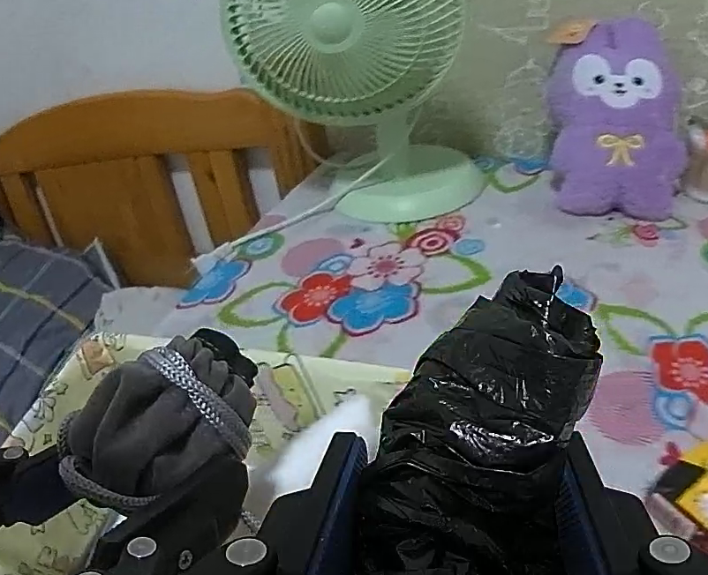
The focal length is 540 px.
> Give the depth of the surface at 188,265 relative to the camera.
approximately 94.4 cm
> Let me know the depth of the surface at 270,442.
approximately 28.1 cm
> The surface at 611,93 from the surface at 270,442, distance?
approximately 43.7 cm
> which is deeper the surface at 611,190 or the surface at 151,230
the surface at 151,230
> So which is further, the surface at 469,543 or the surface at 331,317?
the surface at 331,317
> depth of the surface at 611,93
approximately 46.2 cm
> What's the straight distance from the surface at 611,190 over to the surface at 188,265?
approximately 71.8 cm
